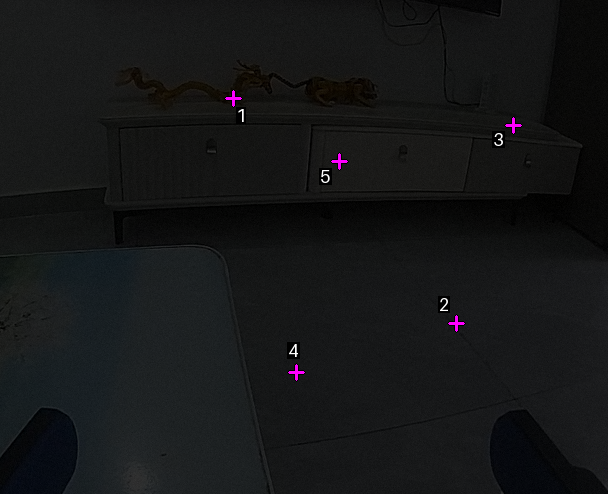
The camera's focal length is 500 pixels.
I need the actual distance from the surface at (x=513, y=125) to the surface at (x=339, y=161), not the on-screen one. As the crow flies, the surface at (x=513, y=125) to the surface at (x=339, y=161) is 0.74 m.
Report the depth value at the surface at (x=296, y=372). Relative to the camera, the surface at (x=296, y=372) sits at a depth of 1.03 m.
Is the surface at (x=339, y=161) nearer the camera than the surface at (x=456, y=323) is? No
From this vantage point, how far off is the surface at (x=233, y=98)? The surface at (x=233, y=98) appears at a camera distance of 1.56 m.
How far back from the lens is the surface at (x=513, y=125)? The distance between the lens and the surface at (x=513, y=125) is 1.76 m.
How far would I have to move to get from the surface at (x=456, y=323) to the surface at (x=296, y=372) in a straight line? A straight line from the surface at (x=456, y=323) to the surface at (x=296, y=372) would be 0.47 m long.
